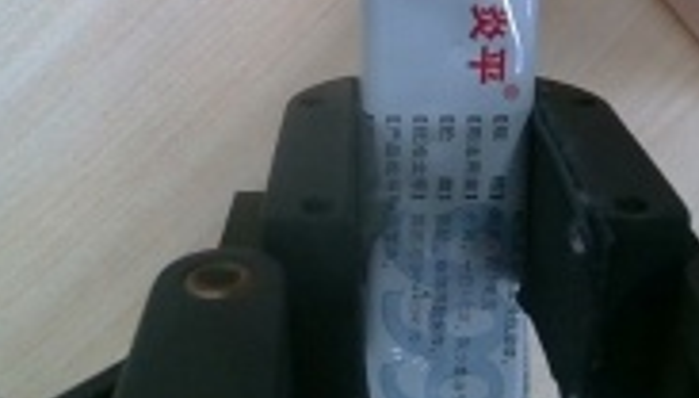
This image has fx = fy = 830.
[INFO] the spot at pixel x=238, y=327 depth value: 68 mm
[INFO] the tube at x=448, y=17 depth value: 91 mm
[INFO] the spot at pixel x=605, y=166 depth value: 84 mm
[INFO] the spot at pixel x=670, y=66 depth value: 208 mm
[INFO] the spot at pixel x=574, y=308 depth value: 83 mm
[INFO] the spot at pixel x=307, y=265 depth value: 78 mm
